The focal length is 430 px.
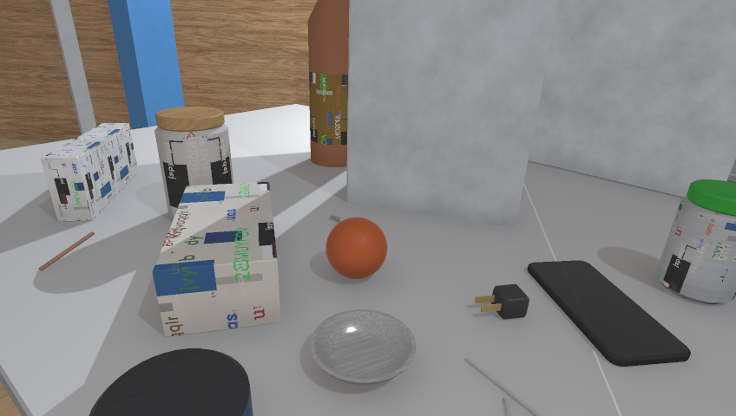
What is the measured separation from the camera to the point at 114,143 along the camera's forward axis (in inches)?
23.34

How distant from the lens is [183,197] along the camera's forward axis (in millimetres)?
439

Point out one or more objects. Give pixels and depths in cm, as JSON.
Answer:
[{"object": "charger", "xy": [506, 302], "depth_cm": 36.1}, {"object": "box", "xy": [219, 261], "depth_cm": 32.6}, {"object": "bowl", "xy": [363, 347], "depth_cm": 32.8}, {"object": "jar", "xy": [192, 150], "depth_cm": 47.7}]

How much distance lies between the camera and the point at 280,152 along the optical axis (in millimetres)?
810

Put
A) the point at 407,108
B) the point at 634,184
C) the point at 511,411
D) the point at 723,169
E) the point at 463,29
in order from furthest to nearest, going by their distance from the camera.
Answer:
the point at 634,184, the point at 723,169, the point at 407,108, the point at 463,29, the point at 511,411

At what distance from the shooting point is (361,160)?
0.57 m

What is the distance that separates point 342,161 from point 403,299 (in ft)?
1.28

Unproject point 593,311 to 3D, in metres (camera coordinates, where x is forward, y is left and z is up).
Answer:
(0.372, -0.196, -0.090)

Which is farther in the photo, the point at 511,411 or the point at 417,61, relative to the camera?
the point at 417,61

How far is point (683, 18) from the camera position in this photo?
59.8 centimetres

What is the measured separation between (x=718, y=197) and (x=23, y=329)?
58.6 cm

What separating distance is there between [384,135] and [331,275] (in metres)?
0.21

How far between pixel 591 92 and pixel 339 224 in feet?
1.76

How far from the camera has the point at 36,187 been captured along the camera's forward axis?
61.1 centimetres

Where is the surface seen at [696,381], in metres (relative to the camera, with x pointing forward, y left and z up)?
(0.312, -0.240, -0.127)

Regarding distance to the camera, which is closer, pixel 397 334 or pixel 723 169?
pixel 397 334

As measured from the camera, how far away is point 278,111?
117.4 cm

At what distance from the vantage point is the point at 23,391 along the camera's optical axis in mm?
284
